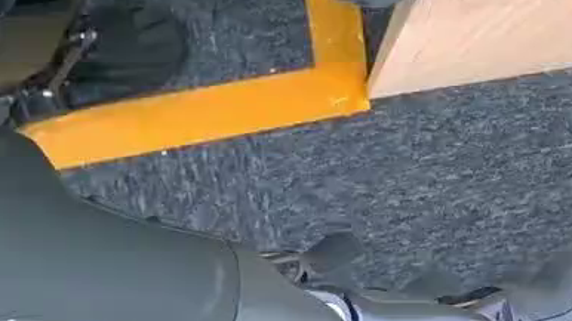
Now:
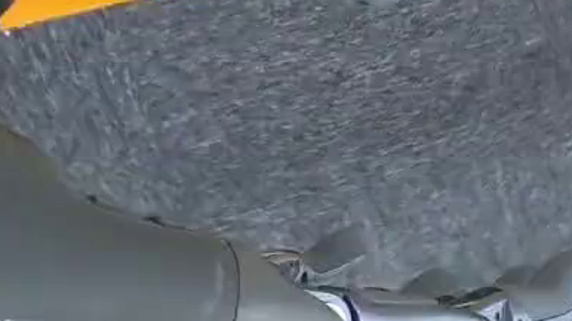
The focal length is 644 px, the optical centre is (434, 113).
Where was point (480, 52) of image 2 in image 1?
out of view
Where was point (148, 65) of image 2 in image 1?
[288, 192]
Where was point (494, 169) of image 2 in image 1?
out of view
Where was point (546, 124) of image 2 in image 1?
out of view
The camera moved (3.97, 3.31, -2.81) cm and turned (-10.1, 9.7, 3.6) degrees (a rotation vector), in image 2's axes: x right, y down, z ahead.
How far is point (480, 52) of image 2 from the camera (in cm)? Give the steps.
In image 1: out of view, so can't triangulate
Estimated depth ≈ 88.7 cm
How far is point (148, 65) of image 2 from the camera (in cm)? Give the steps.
In image 1: (288, 192)
Lens distortion: small
Corrected for the turn = (288, 192) rotated by (10.1, -9.7, -3.6) degrees = (171, 92)
Disparity in y = 92 − 65 = 27 px
Pixels from centre = 92 − 113 = -21 px
Depth = (focal length × move down − pixels from centre × move ahead) / disparity = (644 × 3.31 − (-21) × (-2.81)) / 27 = (2131.64 − 59.01) / 27 = 2072.63 / 27 = 76.8 cm
